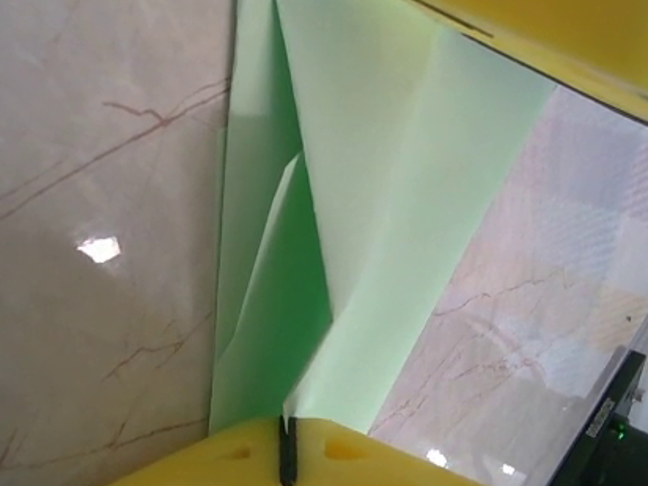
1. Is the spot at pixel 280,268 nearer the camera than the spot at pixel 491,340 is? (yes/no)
yes
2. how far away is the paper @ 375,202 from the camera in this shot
105 mm
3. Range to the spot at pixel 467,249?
148 mm
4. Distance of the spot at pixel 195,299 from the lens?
78 mm
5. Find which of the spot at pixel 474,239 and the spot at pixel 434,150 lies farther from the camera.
the spot at pixel 474,239
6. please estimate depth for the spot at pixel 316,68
82 mm
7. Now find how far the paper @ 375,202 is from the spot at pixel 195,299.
39 mm
